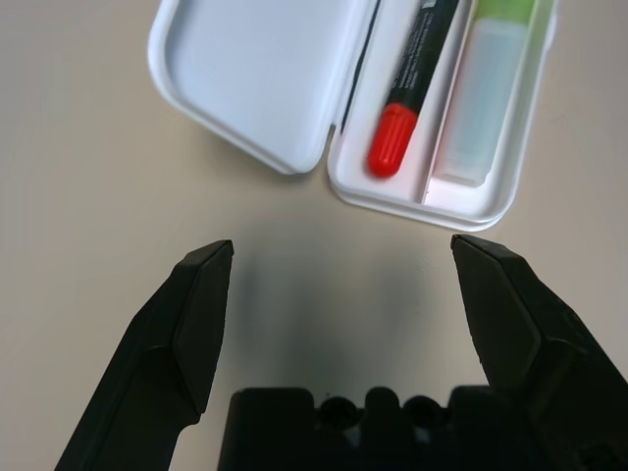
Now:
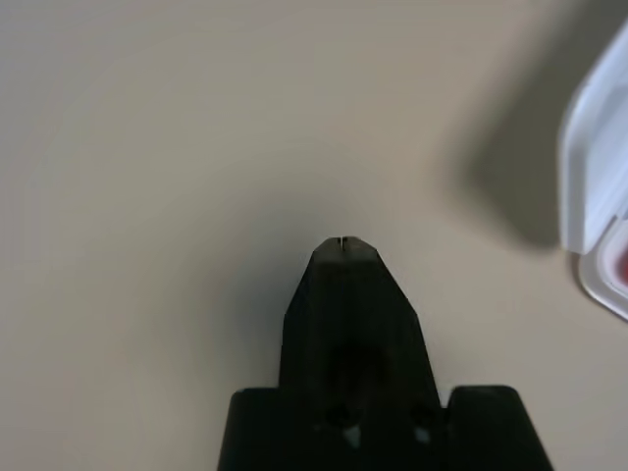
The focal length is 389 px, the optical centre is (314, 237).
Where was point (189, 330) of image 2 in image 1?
[13, 367]
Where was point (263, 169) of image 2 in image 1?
[36, 200]
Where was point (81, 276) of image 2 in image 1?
out of view
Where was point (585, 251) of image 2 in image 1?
[303, 169]
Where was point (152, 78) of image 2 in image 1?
out of view
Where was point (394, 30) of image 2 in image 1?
[116, 25]
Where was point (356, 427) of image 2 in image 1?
on the gripper
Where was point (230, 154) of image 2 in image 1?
[4, 198]
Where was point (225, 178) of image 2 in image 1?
[5, 222]
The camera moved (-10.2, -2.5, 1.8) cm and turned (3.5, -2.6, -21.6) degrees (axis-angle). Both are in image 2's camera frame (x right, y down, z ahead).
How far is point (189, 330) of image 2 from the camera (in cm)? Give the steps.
In image 1: (13, 367)
Lens distortion: small
With the camera's turn undone = (13, 367) rotated by (-3.5, 2.6, 21.6) degrees = (6, 273)
Shift in x = 6 - 189 = -183 px
Pixels from centre = 6 - 314 = -308 px
Depth = (focal length × move right - pixels from centre × move ahead) / shift = (389 × (-10.2) - (-308) × 1.8) / (-183) = (-3967.8 - (-554.4)) / (-183) = -3413.4 / (-183) = 18.7 cm
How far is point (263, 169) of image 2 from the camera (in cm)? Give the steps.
In image 1: (36, 200)
Lens distortion: small
With the camera's turn undone = (36, 200) rotated by (-3.5, 2.6, 21.6) degrees = (92, 132)
Shift in x = 92 - 263 = -171 px
Pixels from centre = 92 - 314 = -222 px
Depth = (focal length × move right - pixels from centre × move ahead) / shift = (389 × (-10.2) - (-222) × 1.8) / (-171) = (-3967.8 - (-399.6)) / (-171) = -3568.2 / (-171) = 20.9 cm
